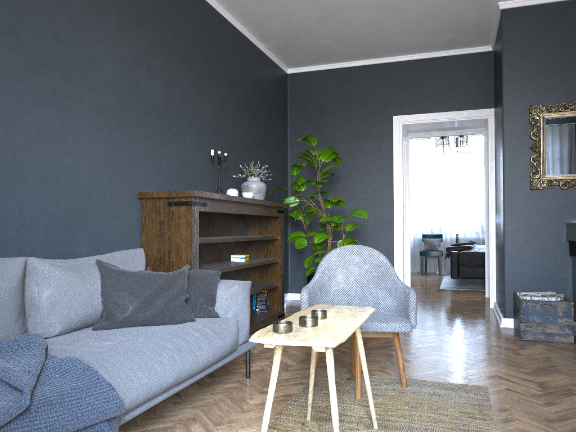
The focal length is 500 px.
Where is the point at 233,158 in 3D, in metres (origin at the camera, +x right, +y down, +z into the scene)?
(-0.54, -0.64, 4.94)

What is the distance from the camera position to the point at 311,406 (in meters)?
2.35

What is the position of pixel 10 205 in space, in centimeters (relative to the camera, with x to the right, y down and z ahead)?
(-138, -9, 249)

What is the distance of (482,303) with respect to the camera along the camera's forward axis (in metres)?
6.04

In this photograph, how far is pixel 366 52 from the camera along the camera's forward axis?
19.3ft

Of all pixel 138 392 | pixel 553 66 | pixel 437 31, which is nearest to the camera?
pixel 138 392

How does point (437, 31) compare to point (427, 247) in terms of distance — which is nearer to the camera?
point (437, 31)

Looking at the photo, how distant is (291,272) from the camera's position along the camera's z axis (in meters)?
6.49

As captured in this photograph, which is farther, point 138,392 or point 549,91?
point 549,91

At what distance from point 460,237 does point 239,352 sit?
8.23 meters

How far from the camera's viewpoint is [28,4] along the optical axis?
2.60 meters

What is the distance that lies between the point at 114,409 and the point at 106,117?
81.7 inches

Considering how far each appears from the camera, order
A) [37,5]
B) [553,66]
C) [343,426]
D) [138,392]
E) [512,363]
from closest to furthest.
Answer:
[138,392], [343,426], [37,5], [512,363], [553,66]

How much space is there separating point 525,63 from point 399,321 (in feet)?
10.4

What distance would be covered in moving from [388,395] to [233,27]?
12.5 ft

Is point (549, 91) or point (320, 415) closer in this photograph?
point (320, 415)

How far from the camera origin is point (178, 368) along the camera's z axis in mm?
2153

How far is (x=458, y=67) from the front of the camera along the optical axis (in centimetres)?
584

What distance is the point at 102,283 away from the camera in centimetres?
248

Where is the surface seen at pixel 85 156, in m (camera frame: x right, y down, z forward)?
(-1.21, -0.40, 2.99)

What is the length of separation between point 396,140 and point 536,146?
5.96ft

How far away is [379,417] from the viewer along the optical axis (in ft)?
7.87

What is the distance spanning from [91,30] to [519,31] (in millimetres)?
3716
